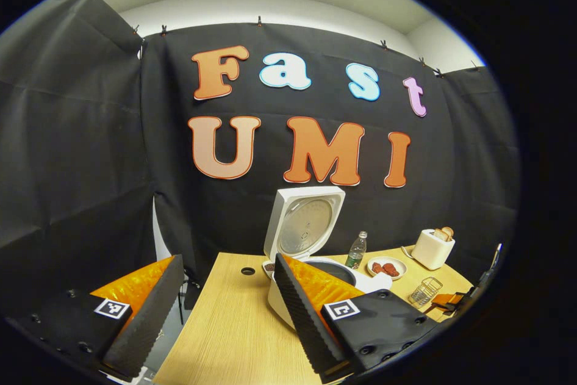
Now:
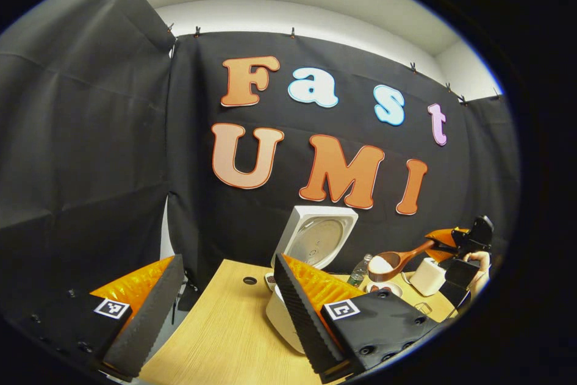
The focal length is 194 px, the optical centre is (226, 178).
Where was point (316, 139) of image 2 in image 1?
[293, 121]
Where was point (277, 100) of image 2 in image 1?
[250, 88]
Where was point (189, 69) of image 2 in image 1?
[159, 67]
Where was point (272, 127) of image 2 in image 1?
[249, 115]
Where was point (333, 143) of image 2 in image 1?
[311, 124]
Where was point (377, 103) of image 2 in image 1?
[351, 81]
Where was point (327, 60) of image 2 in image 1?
[296, 44]
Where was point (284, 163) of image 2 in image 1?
[264, 148]
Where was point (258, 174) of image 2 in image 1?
[240, 163]
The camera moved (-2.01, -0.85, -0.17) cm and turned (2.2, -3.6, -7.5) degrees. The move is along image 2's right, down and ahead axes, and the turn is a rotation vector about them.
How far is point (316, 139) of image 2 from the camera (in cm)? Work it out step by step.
Match in image 1: (293, 121)
Lens distortion: too large to triangulate
Depth by eye ≈ 75.9 cm
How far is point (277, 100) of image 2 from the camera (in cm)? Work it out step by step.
Match in image 1: (250, 88)
Lens distortion: too large to triangulate
Depth by eye ≈ 80.1 cm
